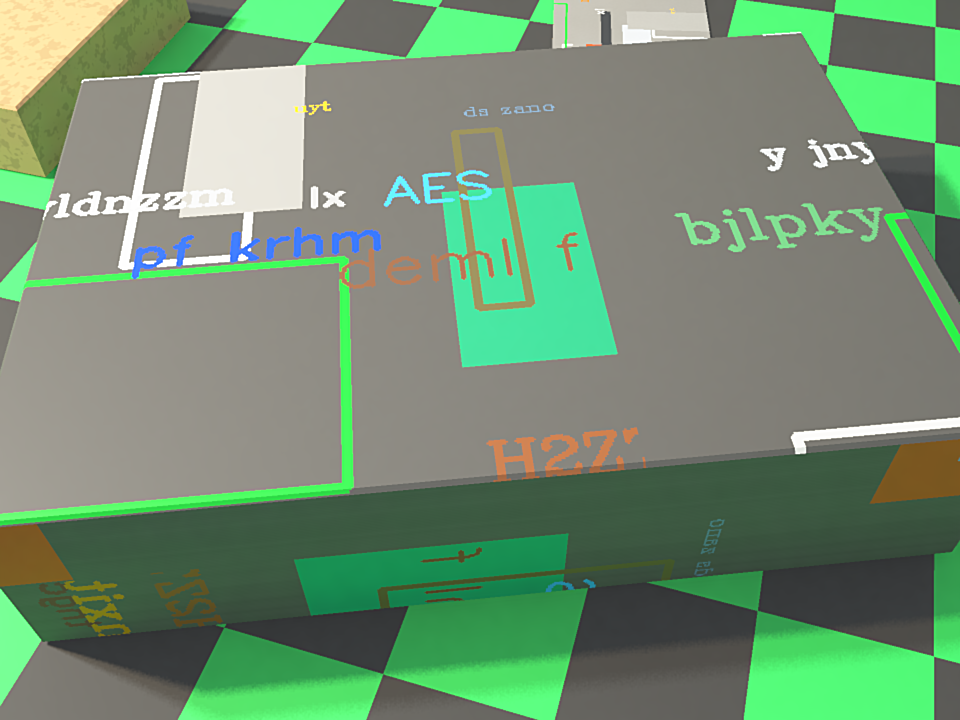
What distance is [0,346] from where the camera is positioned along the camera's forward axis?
0.821 feet

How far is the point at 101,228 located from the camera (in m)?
0.213

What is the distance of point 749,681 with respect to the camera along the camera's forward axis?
191 mm

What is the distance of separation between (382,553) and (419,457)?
0.93 inches

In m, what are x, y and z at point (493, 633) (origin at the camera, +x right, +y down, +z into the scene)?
(0.003, 0.055, 0.198)

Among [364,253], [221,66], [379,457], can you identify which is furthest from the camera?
[221,66]

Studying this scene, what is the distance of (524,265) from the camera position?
204mm

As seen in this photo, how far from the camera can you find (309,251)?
0.208 meters

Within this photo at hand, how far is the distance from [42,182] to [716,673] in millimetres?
233

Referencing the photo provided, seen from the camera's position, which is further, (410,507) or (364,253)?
(364,253)

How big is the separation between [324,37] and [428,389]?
0.204 metres

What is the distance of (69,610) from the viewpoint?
0.189 meters

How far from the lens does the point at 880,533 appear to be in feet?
0.651

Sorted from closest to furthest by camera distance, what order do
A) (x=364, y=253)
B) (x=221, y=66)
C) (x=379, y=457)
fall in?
1. (x=379, y=457)
2. (x=364, y=253)
3. (x=221, y=66)

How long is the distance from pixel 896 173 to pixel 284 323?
0.638 feet

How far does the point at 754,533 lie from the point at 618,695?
41 mm

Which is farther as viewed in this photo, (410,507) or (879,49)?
(879,49)

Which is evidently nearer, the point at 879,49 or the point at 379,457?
the point at 379,457

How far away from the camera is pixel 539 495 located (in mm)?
175

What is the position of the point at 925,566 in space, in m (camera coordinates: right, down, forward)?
(0.093, 0.043, 0.207)

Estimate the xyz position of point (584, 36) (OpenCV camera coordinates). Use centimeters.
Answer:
(3.6, -11.2, 34.0)

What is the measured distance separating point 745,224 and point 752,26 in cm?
16.4

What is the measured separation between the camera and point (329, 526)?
176 mm
